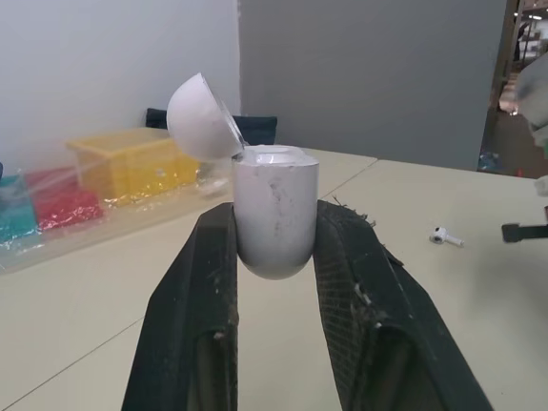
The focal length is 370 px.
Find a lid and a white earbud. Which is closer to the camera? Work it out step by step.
Lid: pixel (201, 125), depth ≈ 9.0 cm
White earbud: pixel (438, 236), depth ≈ 37.6 cm
Depths: 9.0 < 37.6
Answer: lid
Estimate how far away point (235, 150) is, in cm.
9.4
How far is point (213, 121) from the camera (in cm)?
9.0
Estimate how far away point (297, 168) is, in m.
0.081
